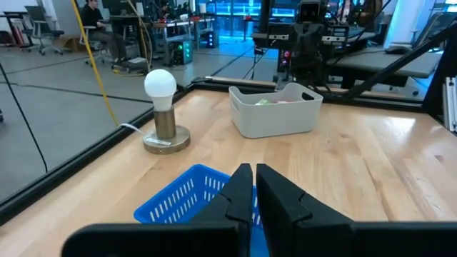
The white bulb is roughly 6.0 cm across.
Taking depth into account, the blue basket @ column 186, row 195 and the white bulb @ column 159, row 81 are 23.7 cm apart.
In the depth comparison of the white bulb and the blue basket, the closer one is the blue basket.
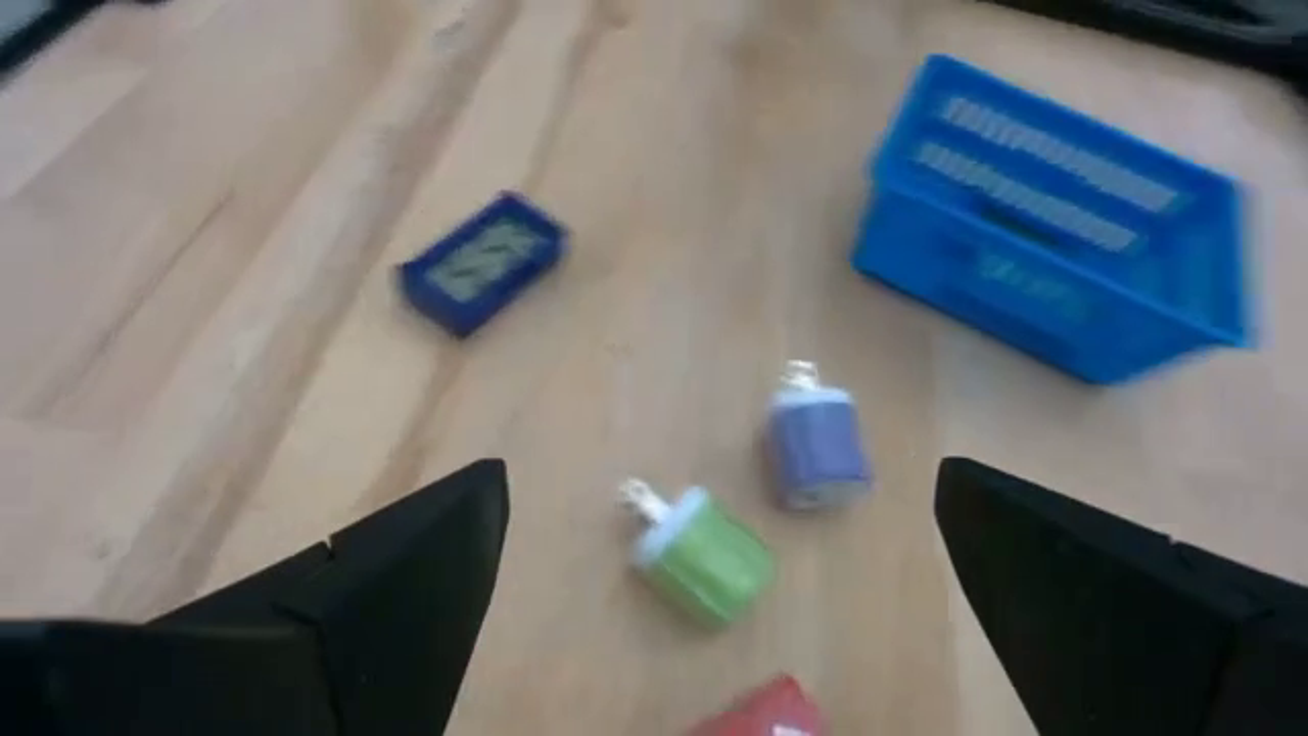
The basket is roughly 14.7 cm across.
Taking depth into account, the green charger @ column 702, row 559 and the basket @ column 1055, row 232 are 26.9 cm apart.
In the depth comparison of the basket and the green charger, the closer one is the green charger.
